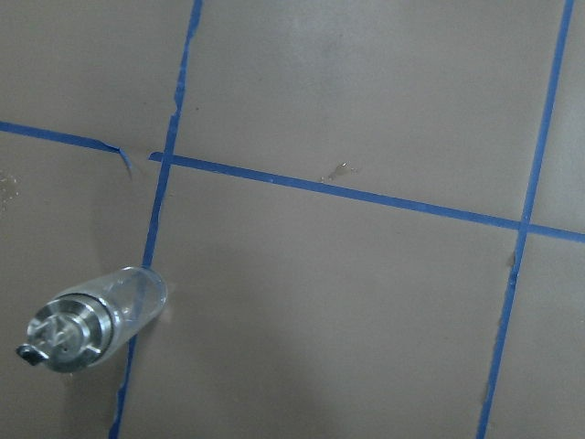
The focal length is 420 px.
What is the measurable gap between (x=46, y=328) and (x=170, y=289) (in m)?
0.18

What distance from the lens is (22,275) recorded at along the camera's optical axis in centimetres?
44.2

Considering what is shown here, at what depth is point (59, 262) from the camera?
1.457ft

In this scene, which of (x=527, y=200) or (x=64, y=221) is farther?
(x=527, y=200)

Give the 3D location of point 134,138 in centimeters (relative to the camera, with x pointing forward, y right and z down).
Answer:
(44.5, -16.7, -8.4)

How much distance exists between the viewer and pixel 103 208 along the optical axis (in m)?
0.45

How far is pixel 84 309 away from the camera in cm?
28.9

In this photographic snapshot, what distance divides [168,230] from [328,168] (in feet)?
0.60

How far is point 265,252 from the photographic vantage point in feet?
1.50

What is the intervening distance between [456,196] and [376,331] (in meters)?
0.17

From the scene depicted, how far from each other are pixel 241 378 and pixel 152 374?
9.6 cm

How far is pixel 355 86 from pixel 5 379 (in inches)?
19.09

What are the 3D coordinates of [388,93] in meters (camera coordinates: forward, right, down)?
(0.461, 0.104, -0.136)

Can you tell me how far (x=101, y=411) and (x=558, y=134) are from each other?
0.59 meters

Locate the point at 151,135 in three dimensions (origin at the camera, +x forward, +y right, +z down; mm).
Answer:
(446, -150, -87)

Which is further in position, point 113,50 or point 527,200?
point 527,200

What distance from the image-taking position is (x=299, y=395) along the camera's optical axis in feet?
1.52

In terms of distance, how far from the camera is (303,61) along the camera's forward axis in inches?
17.87

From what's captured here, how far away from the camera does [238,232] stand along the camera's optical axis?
45.5 cm

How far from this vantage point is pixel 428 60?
1.517 feet
